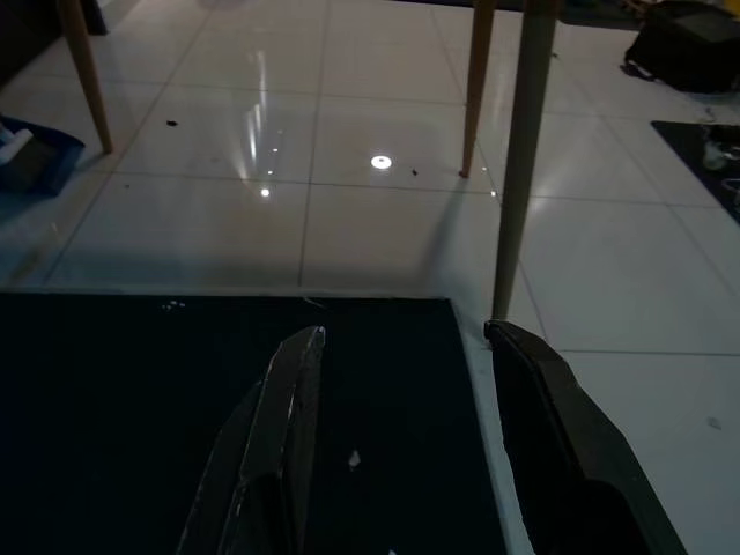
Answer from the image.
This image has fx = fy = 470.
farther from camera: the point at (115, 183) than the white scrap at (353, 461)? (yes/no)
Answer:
Yes.
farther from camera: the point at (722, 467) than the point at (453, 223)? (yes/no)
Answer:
No.
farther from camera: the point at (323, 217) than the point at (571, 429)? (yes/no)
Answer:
Yes.
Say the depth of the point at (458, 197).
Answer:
Looks like 1.40 m.
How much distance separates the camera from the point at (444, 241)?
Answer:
Depth: 1.26 m.
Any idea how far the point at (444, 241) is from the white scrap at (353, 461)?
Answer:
0.64 m or so.
